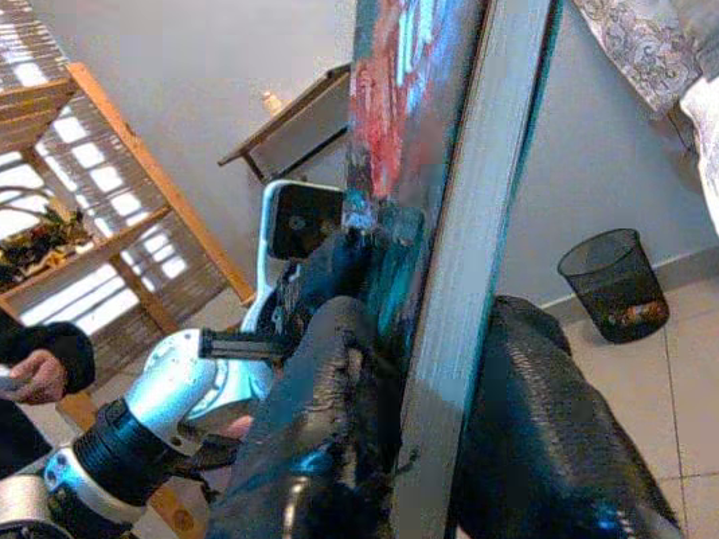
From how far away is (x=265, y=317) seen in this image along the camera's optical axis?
0.270 meters

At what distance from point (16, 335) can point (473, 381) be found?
1012 millimetres

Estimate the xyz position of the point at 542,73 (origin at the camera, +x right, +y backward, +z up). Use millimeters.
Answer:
(24, -69, 26)

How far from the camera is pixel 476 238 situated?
0.228 feet

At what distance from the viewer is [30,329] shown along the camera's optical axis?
35.54 inches

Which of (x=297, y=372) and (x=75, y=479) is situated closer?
(x=297, y=372)

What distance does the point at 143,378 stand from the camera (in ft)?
1.095

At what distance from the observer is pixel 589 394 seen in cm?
6.4

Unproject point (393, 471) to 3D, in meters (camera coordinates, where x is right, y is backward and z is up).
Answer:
(0.004, -0.067, -0.025)

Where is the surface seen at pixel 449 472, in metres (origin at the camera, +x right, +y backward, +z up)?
(0.012, -0.069, -0.026)

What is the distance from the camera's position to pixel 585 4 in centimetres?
112.7

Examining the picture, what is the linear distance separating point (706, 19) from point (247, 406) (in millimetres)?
1057

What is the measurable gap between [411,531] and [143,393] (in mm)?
292

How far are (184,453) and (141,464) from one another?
0.079 feet

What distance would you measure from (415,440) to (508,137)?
0.133ft

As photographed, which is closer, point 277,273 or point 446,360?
point 446,360

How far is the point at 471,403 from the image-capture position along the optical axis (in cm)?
7.0

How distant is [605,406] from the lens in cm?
6.4

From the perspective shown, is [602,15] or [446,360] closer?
[446,360]

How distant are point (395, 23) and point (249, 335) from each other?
0.509ft

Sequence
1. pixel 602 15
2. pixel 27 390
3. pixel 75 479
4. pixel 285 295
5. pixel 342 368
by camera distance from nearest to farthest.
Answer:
pixel 342 368 → pixel 285 295 → pixel 75 479 → pixel 27 390 → pixel 602 15

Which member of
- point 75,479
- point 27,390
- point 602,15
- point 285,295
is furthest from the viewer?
point 602,15

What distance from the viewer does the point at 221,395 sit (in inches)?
12.42
